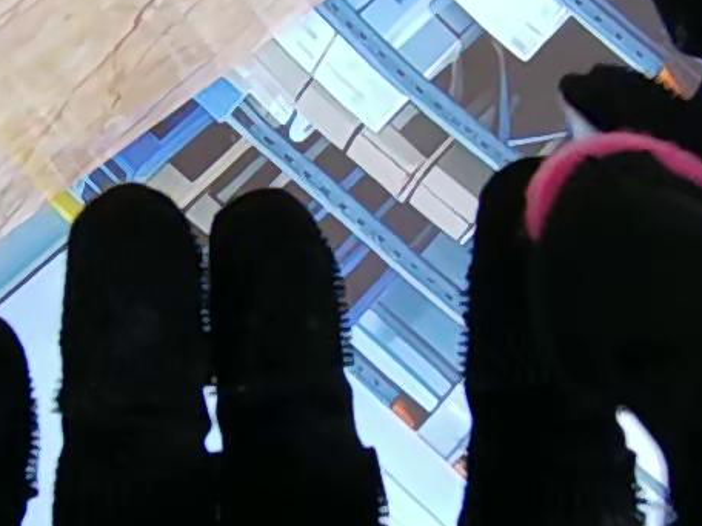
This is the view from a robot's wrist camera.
Which lies at the greater depth: the surface at 156,342 or the surface at 353,205? Reply in plain English. Answer: That would be the surface at 353,205.
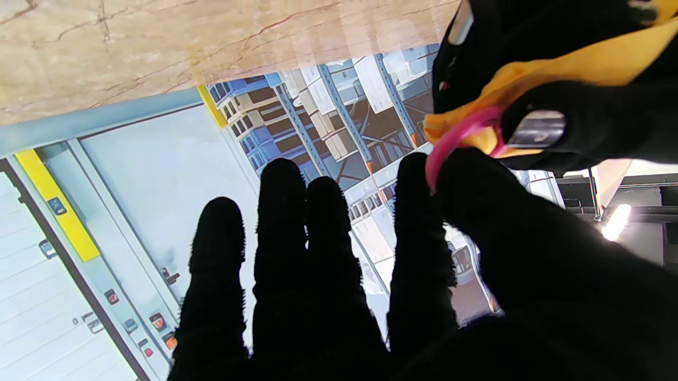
Which lies at the greater depth: the surface at 284,83 or the surface at 124,41? Reply in plain English. Answer: That would be the surface at 284,83.
